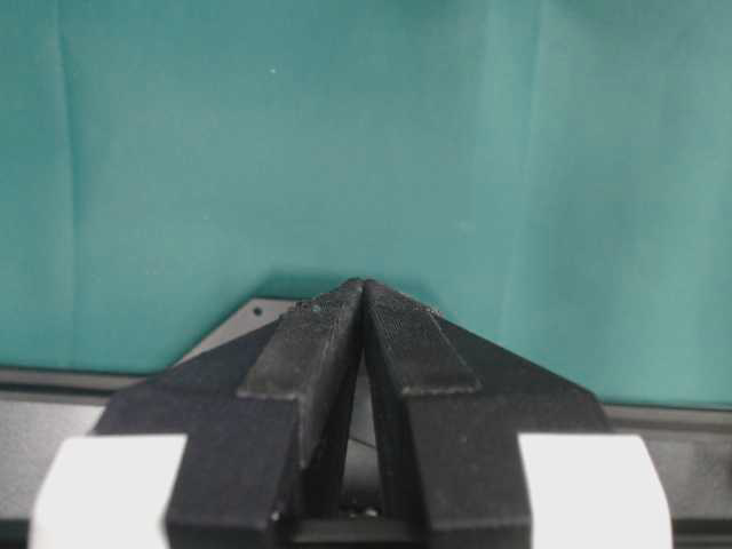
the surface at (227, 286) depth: 40.3 centimetres
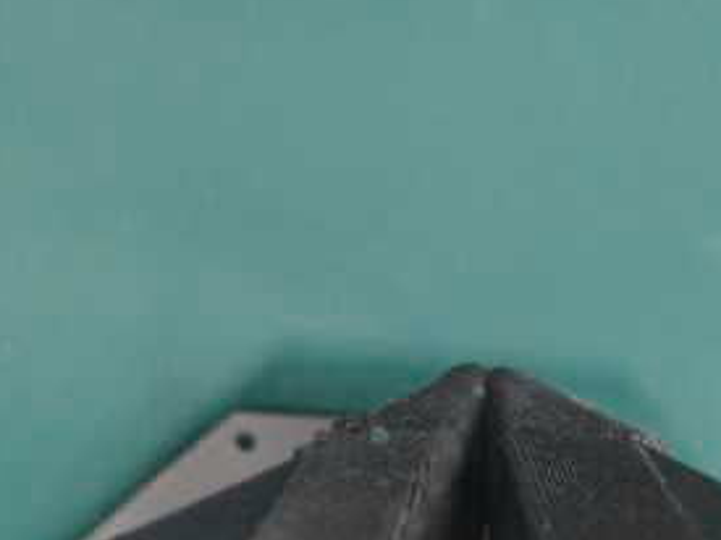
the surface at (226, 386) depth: 40.5 centimetres
